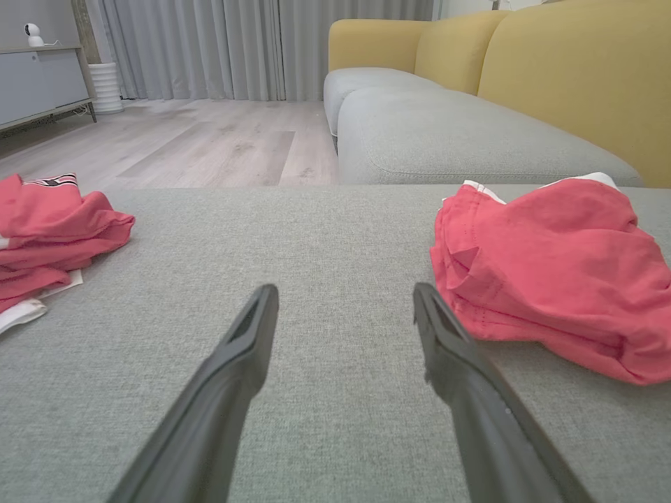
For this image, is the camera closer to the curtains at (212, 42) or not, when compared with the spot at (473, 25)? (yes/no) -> no
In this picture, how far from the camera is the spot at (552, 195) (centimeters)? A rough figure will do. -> 24cm
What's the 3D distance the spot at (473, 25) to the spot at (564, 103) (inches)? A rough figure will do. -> 34in
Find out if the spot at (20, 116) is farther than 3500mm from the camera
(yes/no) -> no
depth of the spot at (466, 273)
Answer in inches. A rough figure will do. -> 8in
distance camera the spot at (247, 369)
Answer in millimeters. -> 78mm
